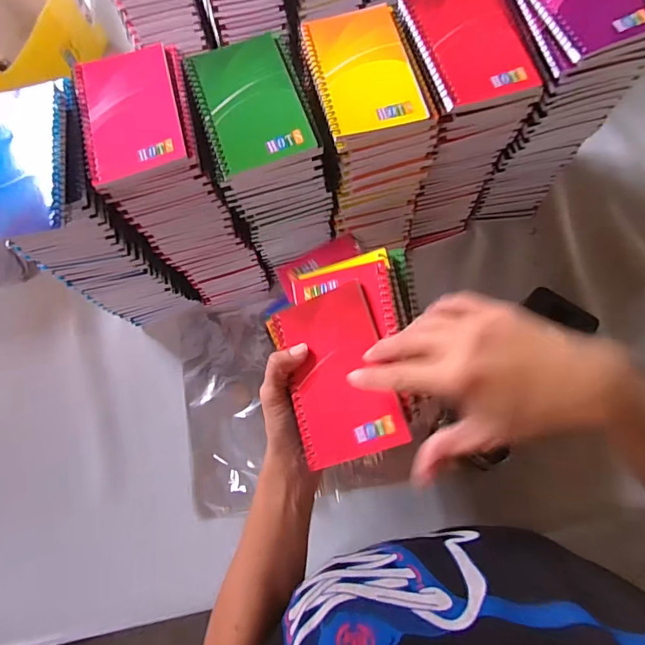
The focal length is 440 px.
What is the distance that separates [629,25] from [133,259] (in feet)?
1.618

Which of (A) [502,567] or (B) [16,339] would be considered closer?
(A) [502,567]

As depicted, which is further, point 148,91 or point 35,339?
point 35,339

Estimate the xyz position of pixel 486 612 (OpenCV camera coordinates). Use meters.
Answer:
(0.096, 0.169, 0.259)

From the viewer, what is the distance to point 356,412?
340 mm

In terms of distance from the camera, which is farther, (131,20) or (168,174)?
(131,20)

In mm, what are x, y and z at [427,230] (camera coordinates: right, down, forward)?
(141, -123, 599)

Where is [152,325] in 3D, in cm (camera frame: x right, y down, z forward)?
(-23.0, 0.3, 60.1)

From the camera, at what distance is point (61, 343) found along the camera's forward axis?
608mm

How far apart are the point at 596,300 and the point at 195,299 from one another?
1.752 feet

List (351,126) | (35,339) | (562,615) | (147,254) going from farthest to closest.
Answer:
(35,339) → (147,254) → (351,126) → (562,615)

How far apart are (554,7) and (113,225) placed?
43.1cm

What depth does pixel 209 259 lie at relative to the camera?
1.676ft

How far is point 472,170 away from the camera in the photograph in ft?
1.632

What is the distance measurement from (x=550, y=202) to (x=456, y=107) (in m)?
0.320

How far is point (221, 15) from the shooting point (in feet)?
1.879

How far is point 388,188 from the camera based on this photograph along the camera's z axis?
1.495 feet

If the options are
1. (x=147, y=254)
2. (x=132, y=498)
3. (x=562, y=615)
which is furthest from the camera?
(x=132, y=498)

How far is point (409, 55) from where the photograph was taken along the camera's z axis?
0.389m

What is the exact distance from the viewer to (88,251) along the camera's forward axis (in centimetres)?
42.5

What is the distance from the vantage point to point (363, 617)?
272 mm

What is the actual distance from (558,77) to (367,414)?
333mm

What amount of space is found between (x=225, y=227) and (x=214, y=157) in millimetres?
102
